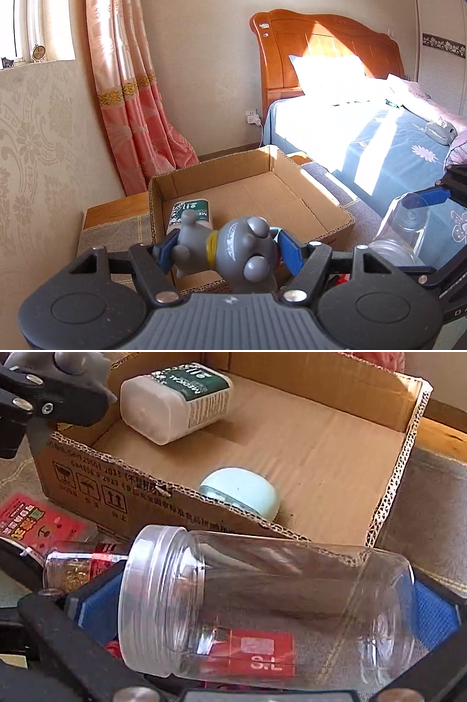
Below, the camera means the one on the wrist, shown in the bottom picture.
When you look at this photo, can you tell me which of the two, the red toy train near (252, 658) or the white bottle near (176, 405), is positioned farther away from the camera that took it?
The white bottle.

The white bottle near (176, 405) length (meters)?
0.101 m.

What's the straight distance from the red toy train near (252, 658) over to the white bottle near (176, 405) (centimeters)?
26.4 cm.

